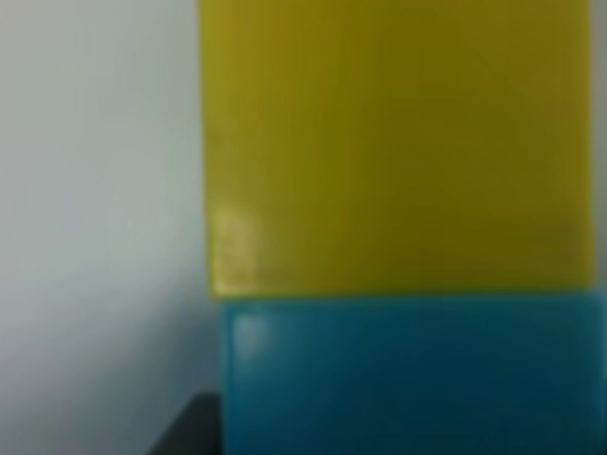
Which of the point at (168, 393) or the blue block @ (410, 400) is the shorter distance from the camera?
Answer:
The blue block @ (410, 400)
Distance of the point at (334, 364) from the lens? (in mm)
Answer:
~111 mm
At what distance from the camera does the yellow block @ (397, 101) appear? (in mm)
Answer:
~111 mm
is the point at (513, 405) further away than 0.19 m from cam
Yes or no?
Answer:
No
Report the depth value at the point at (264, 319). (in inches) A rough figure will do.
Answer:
~4 in
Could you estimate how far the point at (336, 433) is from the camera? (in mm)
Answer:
~112 mm
